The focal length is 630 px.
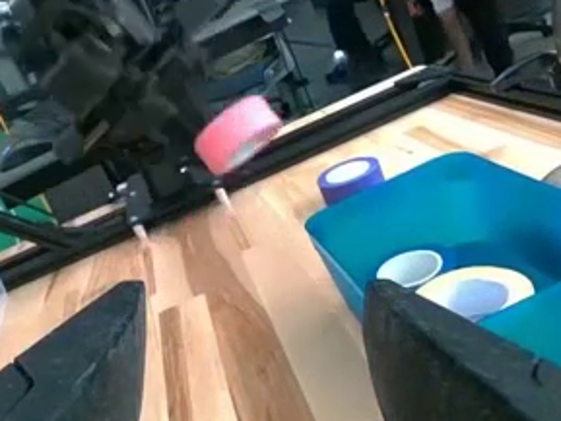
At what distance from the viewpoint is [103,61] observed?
0.377 m

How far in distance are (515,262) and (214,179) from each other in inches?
16.13

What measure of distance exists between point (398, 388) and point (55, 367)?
50 millimetres

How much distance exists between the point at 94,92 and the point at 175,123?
7.5 cm

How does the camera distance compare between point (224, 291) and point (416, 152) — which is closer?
point (224, 291)

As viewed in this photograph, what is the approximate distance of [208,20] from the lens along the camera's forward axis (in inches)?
15.92

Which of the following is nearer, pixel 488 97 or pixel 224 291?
pixel 224 291

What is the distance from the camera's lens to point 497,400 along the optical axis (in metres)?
0.071

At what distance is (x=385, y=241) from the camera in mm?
469

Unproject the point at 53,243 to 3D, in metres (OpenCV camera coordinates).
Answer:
(-0.282, 0.041, 0.758)

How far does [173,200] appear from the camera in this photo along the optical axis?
0.760 metres

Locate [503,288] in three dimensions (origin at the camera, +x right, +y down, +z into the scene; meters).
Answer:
(0.111, 0.039, 0.333)

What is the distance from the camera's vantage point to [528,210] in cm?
41.3

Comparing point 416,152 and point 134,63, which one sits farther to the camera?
point 416,152

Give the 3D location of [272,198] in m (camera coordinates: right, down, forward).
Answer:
(-0.010, -0.013, 0.702)

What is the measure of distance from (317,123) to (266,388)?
1.608 ft

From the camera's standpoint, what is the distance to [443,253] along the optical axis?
1.557 ft

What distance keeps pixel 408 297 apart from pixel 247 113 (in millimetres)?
353

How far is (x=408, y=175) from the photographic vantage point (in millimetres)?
462

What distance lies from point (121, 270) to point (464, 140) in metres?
0.379

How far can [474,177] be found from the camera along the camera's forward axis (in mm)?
458

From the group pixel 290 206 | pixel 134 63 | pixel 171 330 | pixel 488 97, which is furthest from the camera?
pixel 488 97

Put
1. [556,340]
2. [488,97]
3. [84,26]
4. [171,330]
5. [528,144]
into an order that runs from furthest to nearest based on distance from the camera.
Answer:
[488,97] → [528,144] → [171,330] → [84,26] → [556,340]
